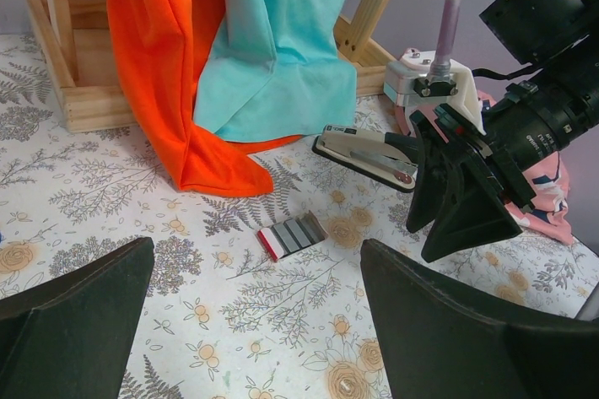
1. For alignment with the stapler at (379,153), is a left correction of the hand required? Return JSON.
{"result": false}
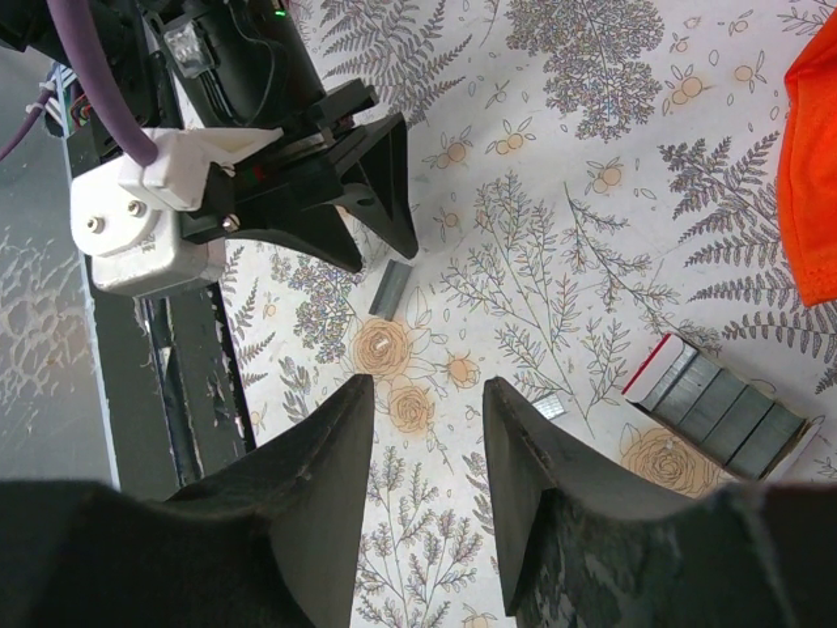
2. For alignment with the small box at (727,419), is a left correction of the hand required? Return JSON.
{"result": false}
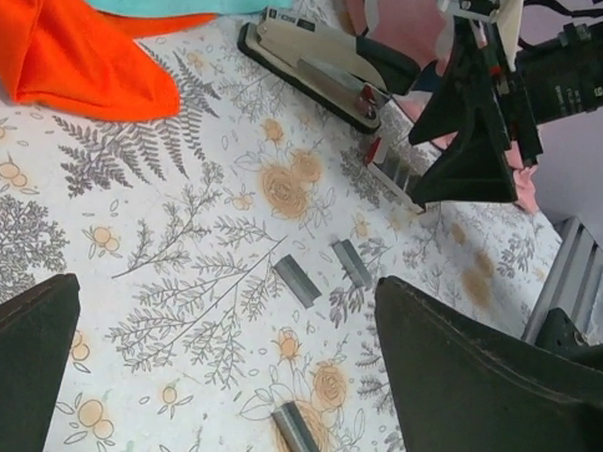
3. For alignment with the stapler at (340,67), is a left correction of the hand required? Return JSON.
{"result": false}
